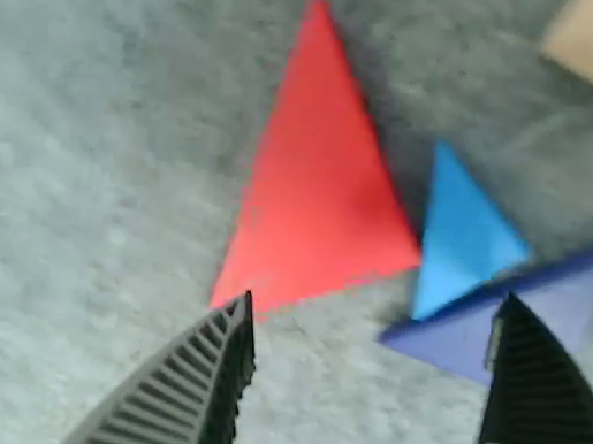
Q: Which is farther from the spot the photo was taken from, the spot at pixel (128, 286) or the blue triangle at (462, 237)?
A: spot at pixel (128, 286)
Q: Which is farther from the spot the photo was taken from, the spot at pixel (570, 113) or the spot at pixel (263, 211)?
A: spot at pixel (263, 211)
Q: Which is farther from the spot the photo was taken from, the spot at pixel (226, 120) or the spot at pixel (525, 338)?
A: spot at pixel (226, 120)
